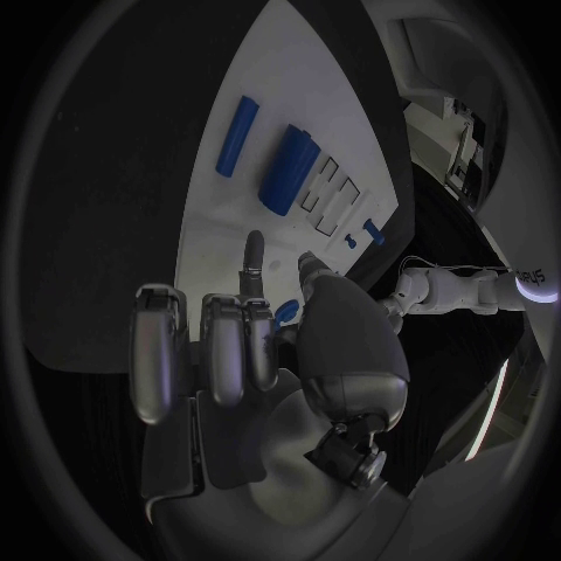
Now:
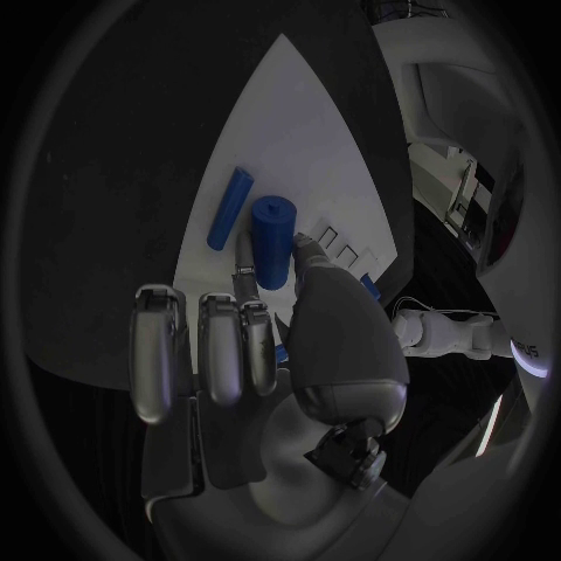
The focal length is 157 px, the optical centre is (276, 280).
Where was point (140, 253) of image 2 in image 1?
[148, 192]
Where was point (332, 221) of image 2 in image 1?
[333, 154]
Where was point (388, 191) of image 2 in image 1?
[384, 132]
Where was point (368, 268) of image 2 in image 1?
[371, 213]
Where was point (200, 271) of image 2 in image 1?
[208, 208]
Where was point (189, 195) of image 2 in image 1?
[199, 127]
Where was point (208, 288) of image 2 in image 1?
[216, 226]
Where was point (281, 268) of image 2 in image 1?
[289, 189]
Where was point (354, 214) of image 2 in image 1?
[353, 151]
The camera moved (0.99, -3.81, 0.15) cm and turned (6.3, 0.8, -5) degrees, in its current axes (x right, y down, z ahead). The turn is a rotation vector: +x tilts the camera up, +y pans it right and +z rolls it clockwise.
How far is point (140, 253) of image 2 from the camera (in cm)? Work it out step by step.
In image 1: (148, 192)
Lens distortion: too large to triangulate
Depth ≈ 10.1 cm
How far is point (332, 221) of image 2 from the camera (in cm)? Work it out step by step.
In image 1: (333, 154)
Lens distortion: too large to triangulate
Depth ≈ 16.5 cm
